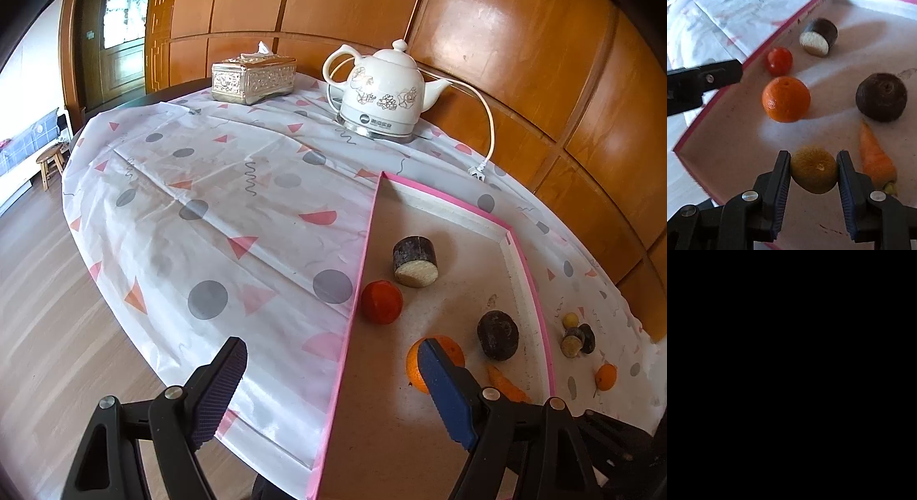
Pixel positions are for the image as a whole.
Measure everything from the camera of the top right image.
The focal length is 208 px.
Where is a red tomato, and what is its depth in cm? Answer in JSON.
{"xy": [779, 61], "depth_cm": 19.9}
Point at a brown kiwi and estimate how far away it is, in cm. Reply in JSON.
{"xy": [813, 170], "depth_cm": 10.0}
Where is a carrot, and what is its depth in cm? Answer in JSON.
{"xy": [874, 156], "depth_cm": 13.4}
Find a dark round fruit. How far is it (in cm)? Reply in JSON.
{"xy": [881, 97], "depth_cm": 15.2}
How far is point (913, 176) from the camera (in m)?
0.133
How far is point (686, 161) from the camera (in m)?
0.149
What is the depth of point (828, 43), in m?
0.201
